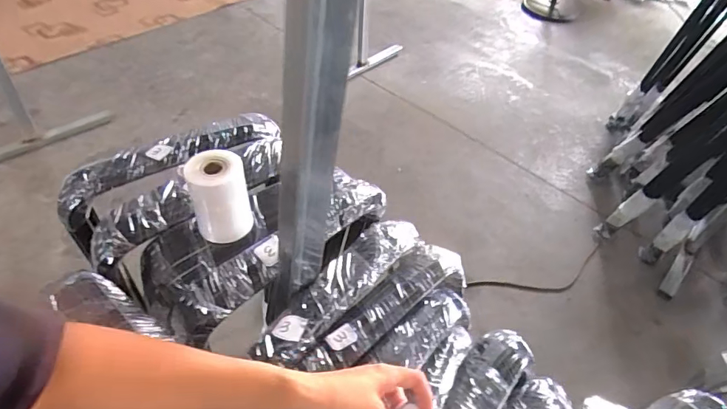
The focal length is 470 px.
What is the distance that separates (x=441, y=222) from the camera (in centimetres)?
176.4

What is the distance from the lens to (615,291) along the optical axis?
1.643 metres

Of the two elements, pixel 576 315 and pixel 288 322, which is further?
pixel 576 315

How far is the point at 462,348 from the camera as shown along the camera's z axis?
59.4 cm

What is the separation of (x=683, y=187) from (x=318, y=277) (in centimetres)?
172.8

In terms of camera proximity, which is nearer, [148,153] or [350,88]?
[148,153]

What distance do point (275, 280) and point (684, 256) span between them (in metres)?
1.692

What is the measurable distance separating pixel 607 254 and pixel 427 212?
26.89 inches

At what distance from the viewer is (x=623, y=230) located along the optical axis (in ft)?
5.928

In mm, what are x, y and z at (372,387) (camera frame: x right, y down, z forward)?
(8, 158, 407)

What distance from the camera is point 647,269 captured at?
1.707 meters

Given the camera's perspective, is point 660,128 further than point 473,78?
No

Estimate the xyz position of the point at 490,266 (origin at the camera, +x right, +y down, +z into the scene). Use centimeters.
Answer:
(44.3, 21.8, 164.9)

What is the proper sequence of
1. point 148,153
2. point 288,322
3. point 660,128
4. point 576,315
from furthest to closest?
point 660,128
point 576,315
point 148,153
point 288,322

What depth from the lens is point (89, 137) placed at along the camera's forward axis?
78.64 inches

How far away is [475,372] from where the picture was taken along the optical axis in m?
0.570

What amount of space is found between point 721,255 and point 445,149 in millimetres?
1217

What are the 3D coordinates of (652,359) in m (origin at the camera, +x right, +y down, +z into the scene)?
(0.888, 0.479, 1.453)

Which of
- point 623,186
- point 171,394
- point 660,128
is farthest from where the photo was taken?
point 623,186

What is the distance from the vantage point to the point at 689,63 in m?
1.904

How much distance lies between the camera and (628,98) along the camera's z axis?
84.70 inches

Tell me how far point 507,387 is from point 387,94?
1.805 m

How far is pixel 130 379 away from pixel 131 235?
12.46 inches
